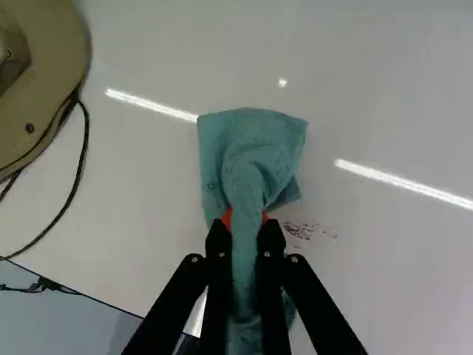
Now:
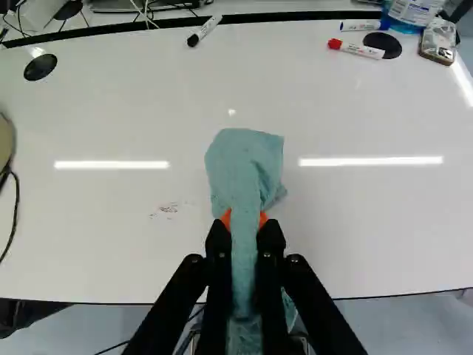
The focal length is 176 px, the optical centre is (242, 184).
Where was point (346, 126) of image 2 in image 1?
out of view
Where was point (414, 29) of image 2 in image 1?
out of view
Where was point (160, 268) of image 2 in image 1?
hidden
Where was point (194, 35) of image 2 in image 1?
out of view
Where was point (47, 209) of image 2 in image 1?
[128, 175]
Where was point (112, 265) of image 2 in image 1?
hidden
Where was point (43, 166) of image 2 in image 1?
[128, 108]
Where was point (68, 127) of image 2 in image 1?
[170, 61]
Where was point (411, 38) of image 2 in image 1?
out of view
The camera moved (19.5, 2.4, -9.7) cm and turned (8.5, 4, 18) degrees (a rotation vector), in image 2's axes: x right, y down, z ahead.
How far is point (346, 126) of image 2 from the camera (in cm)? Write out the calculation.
In image 1: out of view, so can't triangulate
Depth ≈ 33.4 cm
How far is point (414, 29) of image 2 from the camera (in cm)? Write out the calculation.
In image 1: out of view, so can't triangulate
Depth ≈ 39.4 cm
